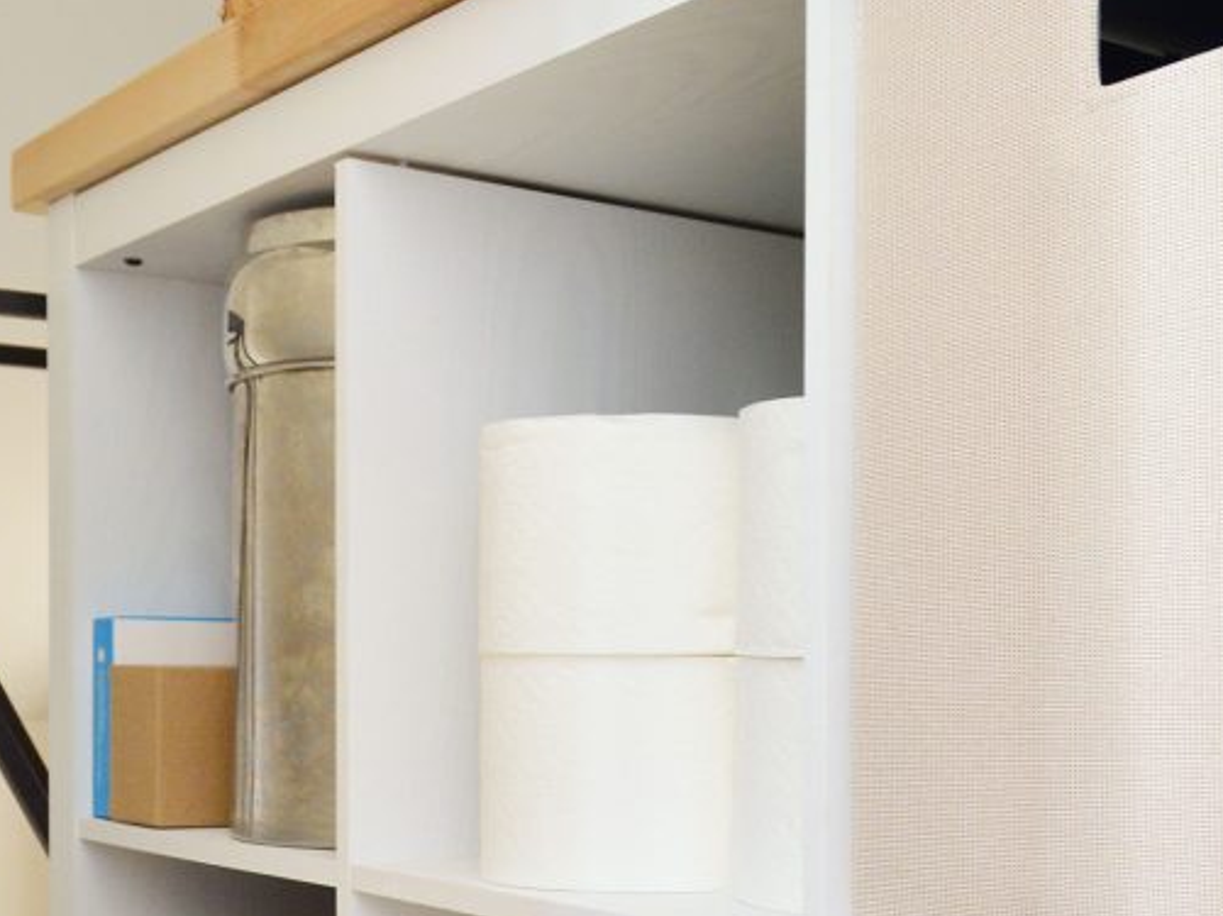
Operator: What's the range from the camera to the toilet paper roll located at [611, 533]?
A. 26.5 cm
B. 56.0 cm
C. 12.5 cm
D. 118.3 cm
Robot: D. 118.3 cm
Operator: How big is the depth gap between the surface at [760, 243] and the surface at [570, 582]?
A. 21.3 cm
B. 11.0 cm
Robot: A. 21.3 cm
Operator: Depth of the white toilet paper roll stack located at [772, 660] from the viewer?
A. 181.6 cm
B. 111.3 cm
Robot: B. 111.3 cm
